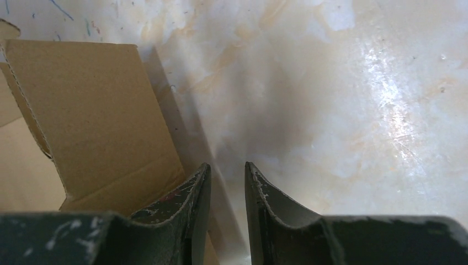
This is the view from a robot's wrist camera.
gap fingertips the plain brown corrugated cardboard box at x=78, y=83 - 3.5 in.
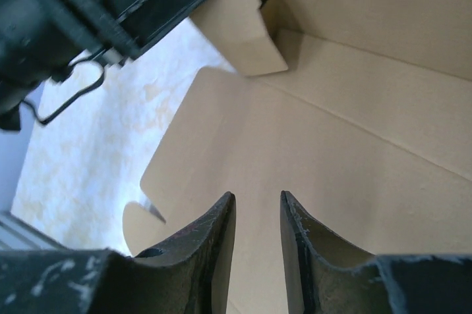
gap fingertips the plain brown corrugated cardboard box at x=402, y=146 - 5.1 in.
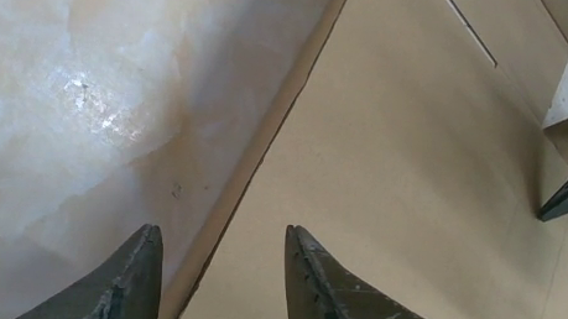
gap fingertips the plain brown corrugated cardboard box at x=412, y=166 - 6.0 in.
